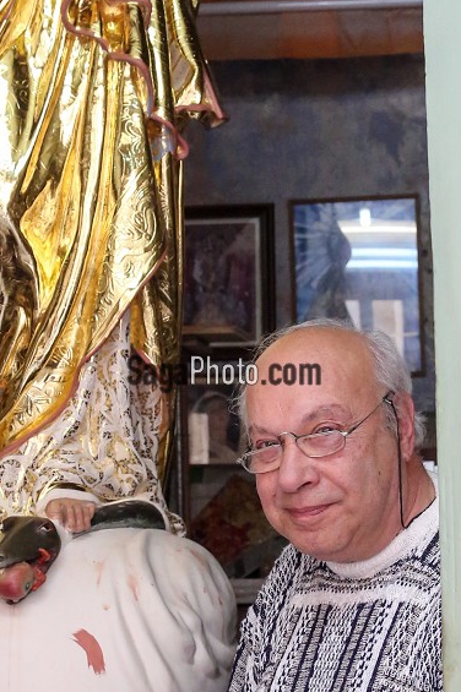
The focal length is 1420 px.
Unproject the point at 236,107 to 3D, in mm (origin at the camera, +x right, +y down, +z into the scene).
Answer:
(20, -864, 5162)

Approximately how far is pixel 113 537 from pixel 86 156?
693 millimetres

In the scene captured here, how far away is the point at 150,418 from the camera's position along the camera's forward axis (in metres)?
2.60

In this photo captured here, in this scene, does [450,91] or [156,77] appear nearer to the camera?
[450,91]

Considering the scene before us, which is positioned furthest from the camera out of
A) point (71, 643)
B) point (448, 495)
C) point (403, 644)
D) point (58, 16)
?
point (58, 16)

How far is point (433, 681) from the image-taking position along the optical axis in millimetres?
1597

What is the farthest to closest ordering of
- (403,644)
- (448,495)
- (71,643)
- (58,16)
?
(58,16) > (71,643) > (403,644) > (448,495)

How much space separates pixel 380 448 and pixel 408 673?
28 centimetres

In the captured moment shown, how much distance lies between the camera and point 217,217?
507cm

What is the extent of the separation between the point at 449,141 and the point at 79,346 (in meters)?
1.31

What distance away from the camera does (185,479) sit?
167 inches

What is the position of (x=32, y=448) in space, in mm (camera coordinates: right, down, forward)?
(-335, 174, 2404)

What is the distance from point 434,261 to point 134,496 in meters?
1.24

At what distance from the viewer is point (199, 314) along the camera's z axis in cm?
499

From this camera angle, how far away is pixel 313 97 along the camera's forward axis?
5.16 meters

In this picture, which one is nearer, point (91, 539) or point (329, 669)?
point (329, 669)

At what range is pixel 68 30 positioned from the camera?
255 cm

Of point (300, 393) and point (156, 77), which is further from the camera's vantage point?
point (156, 77)

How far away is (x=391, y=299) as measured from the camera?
16.4 ft

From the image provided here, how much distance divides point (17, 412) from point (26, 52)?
0.65m

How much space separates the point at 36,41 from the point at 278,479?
116cm

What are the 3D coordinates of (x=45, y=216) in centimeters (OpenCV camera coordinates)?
(-33, -23, 251)

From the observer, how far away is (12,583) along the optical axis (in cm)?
213
